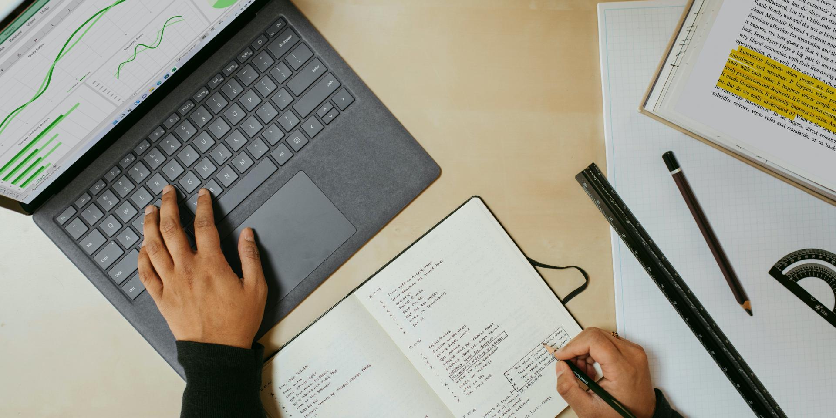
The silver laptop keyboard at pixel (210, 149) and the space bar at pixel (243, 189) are 4.6 cm apart.
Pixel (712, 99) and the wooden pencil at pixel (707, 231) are 13.4 cm apart.
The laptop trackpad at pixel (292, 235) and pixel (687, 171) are 38.5 cm apart.
